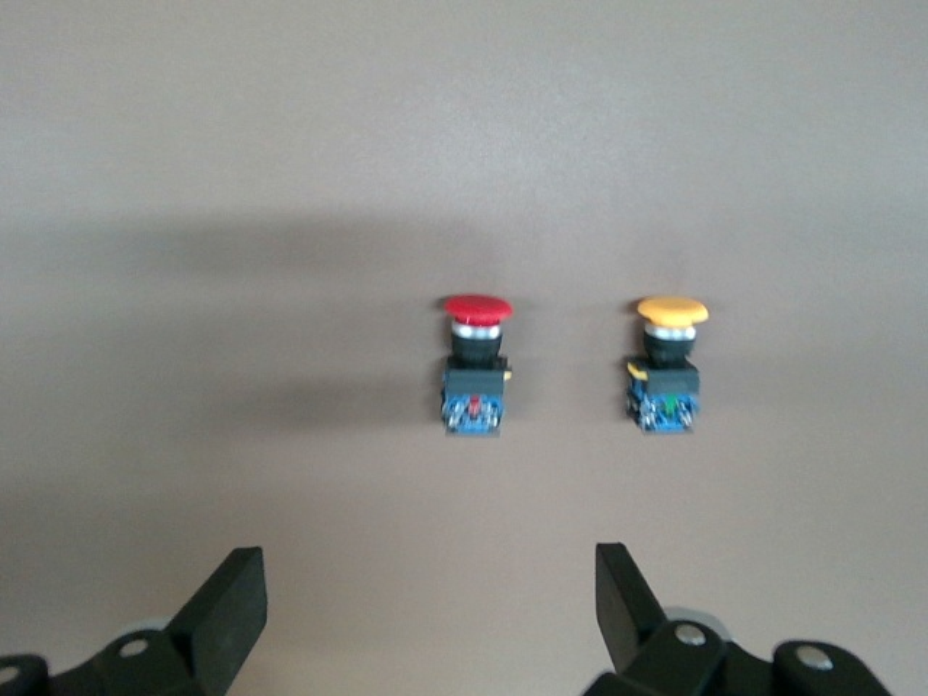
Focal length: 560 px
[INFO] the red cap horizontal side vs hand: right
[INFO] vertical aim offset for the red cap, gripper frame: up: 6.4 centimeters
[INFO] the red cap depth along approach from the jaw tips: 15.5 centimeters
